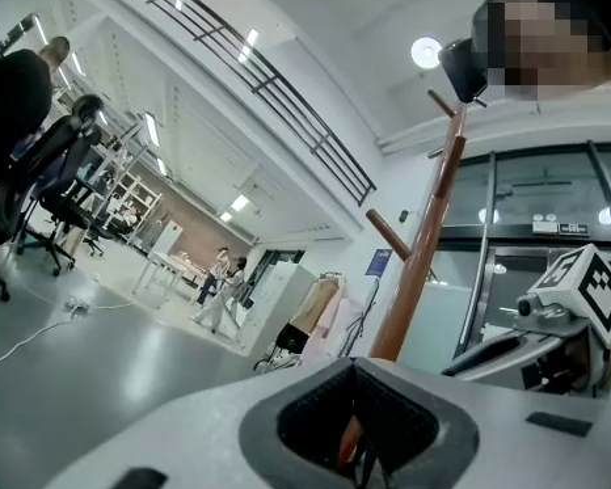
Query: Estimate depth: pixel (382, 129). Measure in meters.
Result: From the lens, pixel (382, 129) is about 4.27 metres away.
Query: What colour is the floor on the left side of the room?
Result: Shiny grey.
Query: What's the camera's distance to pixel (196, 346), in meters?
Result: The range from the camera to pixel (196, 346) is 2.48 metres.
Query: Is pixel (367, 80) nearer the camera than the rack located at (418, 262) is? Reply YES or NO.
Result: NO
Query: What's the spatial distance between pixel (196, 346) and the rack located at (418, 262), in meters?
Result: As the crow flies, pixel (196, 346) to the rack located at (418, 262) is 3.15 metres.
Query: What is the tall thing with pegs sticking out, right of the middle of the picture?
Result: It is a brown wooden coat stand.
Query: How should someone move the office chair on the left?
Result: Roll it slowly on its wheels by the backrest once nobody is sitting in it, keeping clear of the white cable on the floor.
